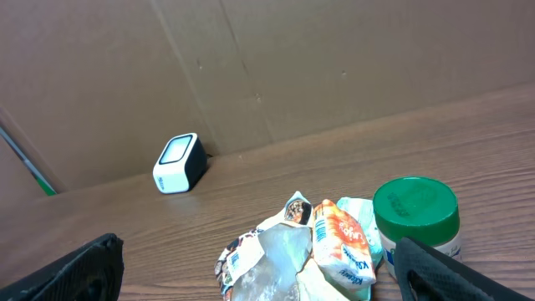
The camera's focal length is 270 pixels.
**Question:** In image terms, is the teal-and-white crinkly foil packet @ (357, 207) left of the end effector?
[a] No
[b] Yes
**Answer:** [a]

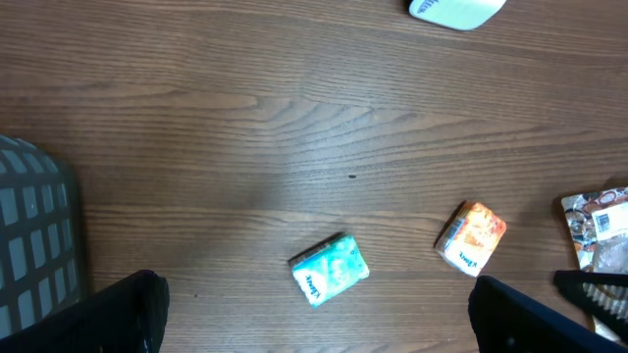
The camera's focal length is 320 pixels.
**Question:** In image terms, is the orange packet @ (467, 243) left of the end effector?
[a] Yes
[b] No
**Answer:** [b]

